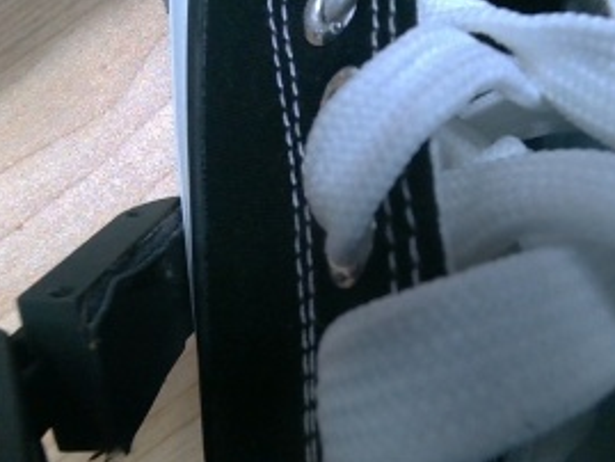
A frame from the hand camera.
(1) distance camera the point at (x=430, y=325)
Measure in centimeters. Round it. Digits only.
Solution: 5
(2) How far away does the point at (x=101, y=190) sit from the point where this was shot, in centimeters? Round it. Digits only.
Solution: 12
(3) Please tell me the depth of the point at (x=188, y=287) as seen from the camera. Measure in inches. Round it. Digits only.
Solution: 4
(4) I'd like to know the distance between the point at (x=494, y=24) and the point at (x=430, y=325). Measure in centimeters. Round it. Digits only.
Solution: 4
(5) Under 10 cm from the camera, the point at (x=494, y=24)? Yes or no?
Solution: yes
